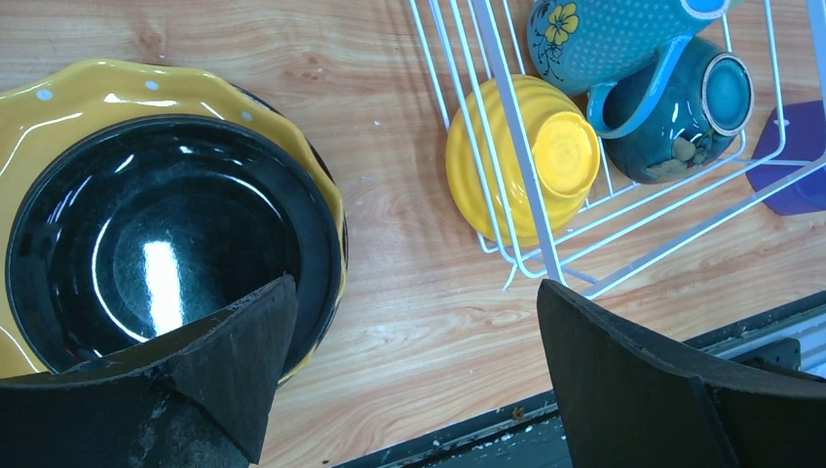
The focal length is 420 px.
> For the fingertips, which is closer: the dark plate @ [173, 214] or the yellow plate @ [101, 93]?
The dark plate.
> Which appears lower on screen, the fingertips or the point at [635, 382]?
The point at [635, 382].
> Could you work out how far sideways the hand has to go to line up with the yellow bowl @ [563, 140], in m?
Right: 0.093 m.
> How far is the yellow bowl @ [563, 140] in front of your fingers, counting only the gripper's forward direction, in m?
0.138 m.
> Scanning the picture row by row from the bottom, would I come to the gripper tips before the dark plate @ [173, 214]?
Yes.
